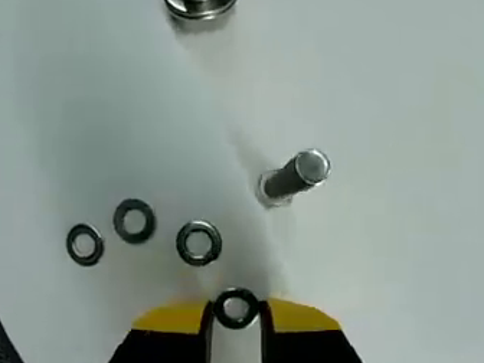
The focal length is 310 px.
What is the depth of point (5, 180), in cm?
12.9
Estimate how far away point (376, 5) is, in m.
0.144
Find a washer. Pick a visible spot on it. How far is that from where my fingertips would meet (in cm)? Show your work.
Where the fingertips would meet: pixel (248, 292), depth ≈ 12.8 cm
Washer: pixel (131, 205), depth ≈ 12.6 cm
Forward = object depth - fingertip depth = 12.6 - 12.8 = -0.2 cm
Right of the fingertips ≈ -5.0 cm
Down from the fingertips ≈ -4.0 cm
Total distance = sqrt(forward^2 + right^2 + down^2) = sqrt((-0.2)^2 + (-5.0)^2 + (-4.0)^2) = 6.4 cm
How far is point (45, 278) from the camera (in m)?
0.121
